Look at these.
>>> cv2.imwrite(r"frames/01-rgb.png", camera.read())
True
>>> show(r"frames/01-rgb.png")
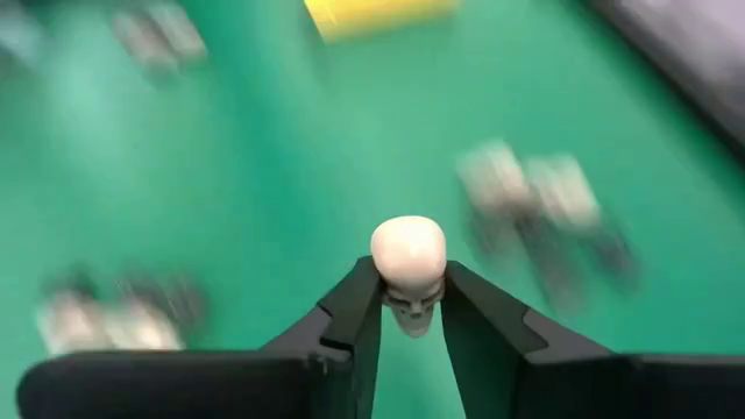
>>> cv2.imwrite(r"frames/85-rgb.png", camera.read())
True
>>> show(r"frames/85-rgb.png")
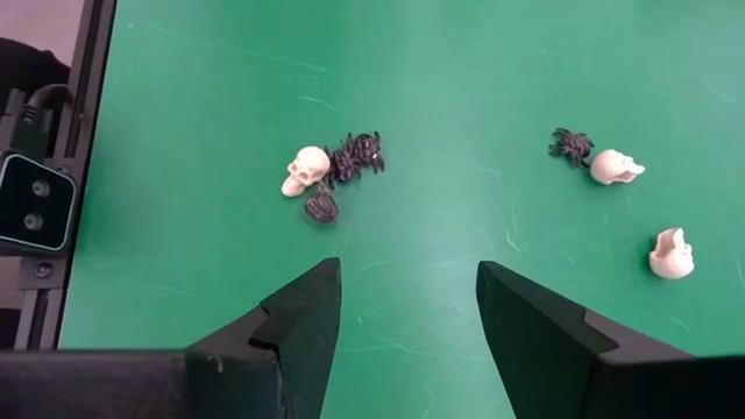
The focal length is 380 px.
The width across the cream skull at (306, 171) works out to 1.9 cm.
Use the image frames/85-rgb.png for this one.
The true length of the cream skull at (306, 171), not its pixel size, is 3.7 cm.
